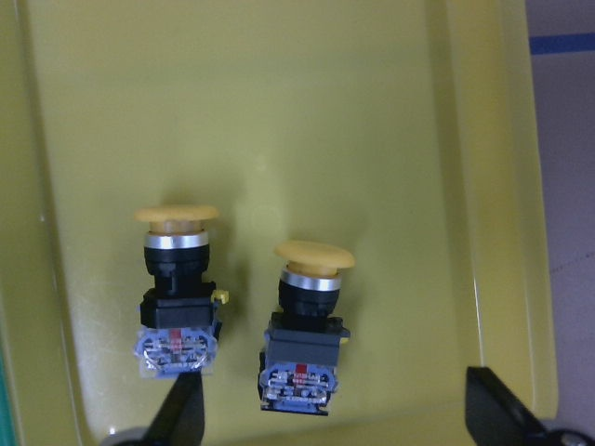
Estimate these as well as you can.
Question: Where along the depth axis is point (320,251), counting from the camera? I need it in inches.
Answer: roughly 7.8in

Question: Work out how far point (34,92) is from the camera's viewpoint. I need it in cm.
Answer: roughly 20.8cm

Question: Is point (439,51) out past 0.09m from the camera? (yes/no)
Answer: yes

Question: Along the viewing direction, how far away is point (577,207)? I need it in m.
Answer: roughly 0.239m

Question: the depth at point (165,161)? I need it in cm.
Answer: roughly 21.6cm

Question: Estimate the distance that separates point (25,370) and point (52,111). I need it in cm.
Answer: roughly 12.2cm

